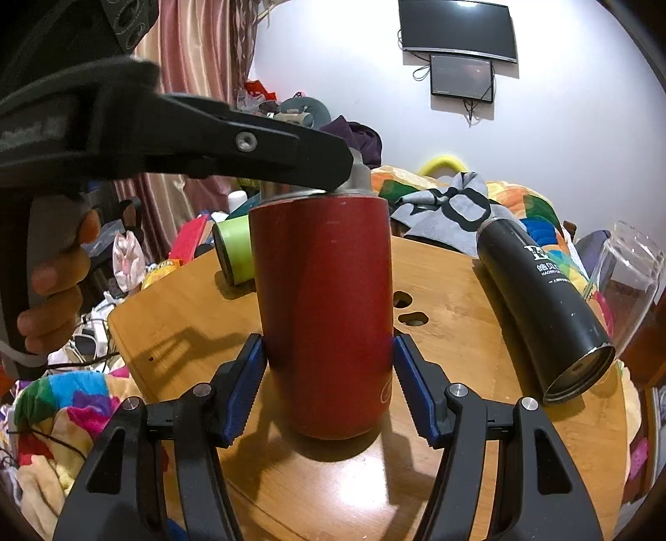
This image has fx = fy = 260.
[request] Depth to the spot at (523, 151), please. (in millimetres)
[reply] ~1122 mm
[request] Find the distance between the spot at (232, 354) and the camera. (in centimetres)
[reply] ~17.9 cm
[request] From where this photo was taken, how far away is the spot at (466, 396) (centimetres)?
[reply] ~6.8 cm
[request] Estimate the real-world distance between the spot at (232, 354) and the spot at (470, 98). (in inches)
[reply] ~68.8 in
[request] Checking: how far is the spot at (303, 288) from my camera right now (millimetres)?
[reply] ~88 mm
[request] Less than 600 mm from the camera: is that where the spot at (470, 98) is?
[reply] no
